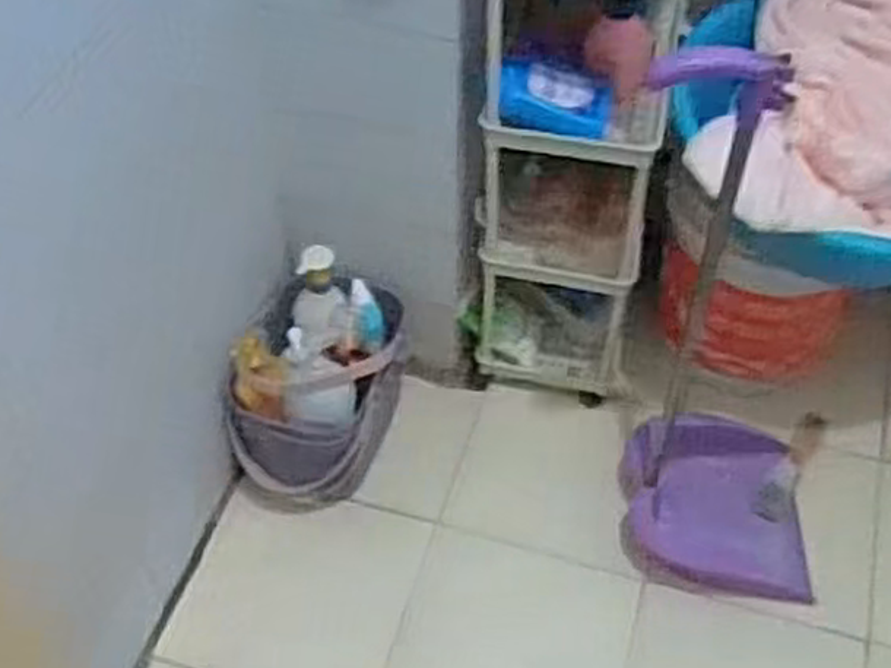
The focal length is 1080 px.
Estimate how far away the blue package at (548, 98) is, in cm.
124.7
